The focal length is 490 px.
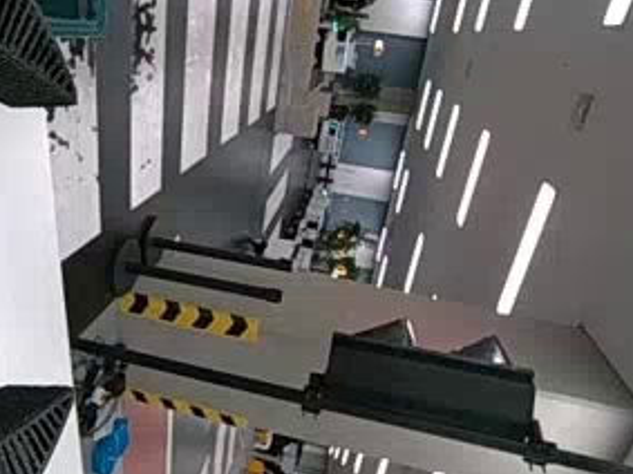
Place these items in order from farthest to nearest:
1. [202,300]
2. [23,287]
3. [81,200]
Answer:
1. [202,300]
2. [81,200]
3. [23,287]

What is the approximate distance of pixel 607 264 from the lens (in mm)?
3072

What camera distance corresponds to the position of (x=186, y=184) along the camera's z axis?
3.398 meters

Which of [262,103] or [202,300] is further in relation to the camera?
[262,103]

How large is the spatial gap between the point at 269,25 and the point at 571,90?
2.872 metres

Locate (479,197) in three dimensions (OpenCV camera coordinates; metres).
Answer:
(1.930, -0.468, 6.109)

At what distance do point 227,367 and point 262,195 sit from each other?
4.302m

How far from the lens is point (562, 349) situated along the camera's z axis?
9.455 ft

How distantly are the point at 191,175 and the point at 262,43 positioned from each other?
2.116m

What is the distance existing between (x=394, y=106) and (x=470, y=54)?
22.480 ft

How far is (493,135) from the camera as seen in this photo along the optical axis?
6016mm

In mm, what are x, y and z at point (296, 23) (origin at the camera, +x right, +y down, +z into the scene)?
(-287, -2837, 6479)

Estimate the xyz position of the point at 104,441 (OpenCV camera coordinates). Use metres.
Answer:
(-1.220, 1.180, 2.629)

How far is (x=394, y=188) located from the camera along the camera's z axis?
14827 millimetres

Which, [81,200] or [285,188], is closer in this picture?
[81,200]

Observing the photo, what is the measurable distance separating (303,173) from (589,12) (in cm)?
799.1

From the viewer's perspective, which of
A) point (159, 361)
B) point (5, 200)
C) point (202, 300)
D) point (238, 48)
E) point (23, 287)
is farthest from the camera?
point (238, 48)

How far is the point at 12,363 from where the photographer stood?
21.97 inches

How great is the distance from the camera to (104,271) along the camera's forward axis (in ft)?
7.718

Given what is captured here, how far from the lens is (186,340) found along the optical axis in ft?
8.728

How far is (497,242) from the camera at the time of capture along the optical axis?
201.27 inches

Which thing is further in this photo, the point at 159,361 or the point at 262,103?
the point at 262,103

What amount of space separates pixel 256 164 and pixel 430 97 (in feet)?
23.617
